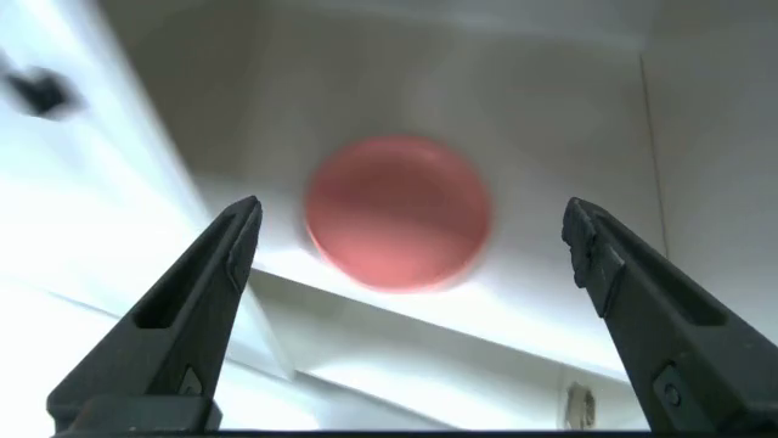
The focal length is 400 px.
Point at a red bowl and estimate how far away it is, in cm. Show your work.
Location: (398, 206)
Endpoints: (305, 214), (490, 214)
Apparent size = 490 − 305 = 185 px
Real size ≈ 16.0 cm
Distance = focal length × real size / apparent size = 400 × 16.0 / 185 = 34.6 cm
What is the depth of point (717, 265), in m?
0.280
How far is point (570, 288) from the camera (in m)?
0.311
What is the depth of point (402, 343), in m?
0.565
